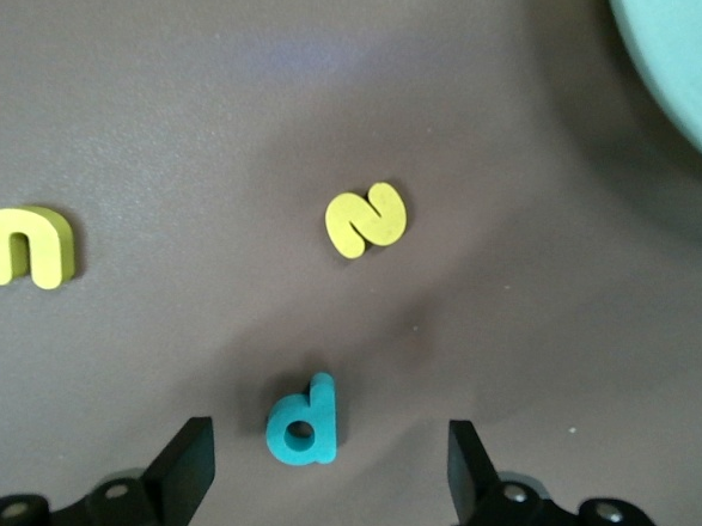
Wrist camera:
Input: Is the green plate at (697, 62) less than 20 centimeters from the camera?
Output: Yes
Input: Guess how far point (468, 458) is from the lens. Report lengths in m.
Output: 0.124 meters
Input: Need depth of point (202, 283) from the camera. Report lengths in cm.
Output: 15.4 centimeters
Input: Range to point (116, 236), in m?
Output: 0.150 meters
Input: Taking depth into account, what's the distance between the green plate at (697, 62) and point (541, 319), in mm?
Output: 91 millimeters
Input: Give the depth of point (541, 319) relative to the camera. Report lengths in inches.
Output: 6.3 inches
